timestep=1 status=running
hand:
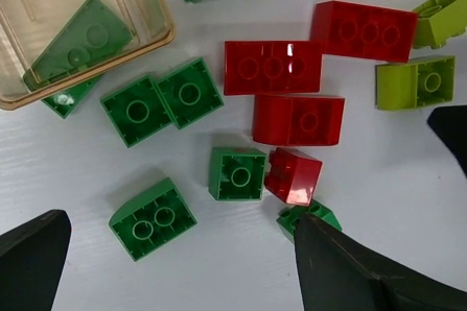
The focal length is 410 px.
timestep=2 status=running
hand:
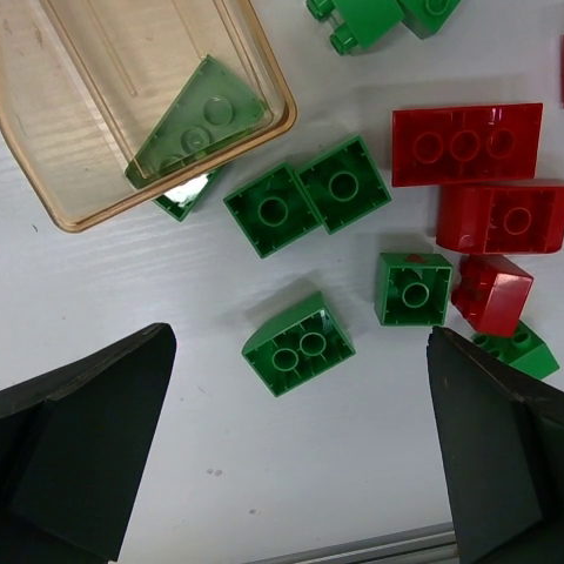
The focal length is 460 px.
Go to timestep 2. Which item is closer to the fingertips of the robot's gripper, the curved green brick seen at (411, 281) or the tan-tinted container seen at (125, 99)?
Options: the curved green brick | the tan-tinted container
the curved green brick
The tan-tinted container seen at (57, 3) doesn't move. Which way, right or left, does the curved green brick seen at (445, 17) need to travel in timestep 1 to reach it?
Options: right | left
left
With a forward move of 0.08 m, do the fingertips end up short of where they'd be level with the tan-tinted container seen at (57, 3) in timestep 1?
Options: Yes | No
Yes
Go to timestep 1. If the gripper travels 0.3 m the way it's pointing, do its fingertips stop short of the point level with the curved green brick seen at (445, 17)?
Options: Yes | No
No
